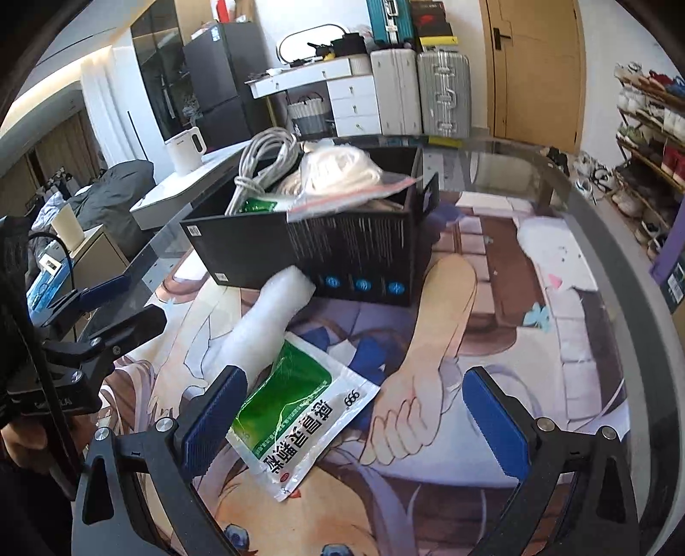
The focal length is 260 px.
Next: the point at column 273, row 144 or the point at column 296, row 392, which is closer to the camera?
=> the point at column 296, row 392
Next: the point at column 475, row 399 or the point at column 390, row 246, which is closer to the camera?
=> the point at column 475, row 399
Next: the point at column 387, row 210 or the point at column 440, row 234, which is closer to the camera?
=> the point at column 387, row 210
What depth would a depth sensor at the camera report for the point at column 311, row 269? A rough figure will do.
=> about 17 centimeters
What is the direct line distance between the point at column 296, row 392 and the point at column 390, row 246? A rough figure will do.
=> about 10 centimeters
Can you estimate how far the point at column 440, row 234 is from the point at column 387, row 210? A rough figure will do.
=> about 12 centimeters
